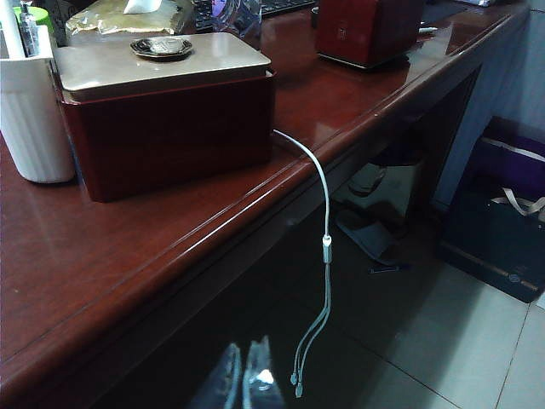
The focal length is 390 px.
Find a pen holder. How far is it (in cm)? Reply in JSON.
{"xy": [31, 119], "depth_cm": 27.6}
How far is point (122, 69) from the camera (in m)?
0.277
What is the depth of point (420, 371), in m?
1.007
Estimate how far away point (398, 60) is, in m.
0.586
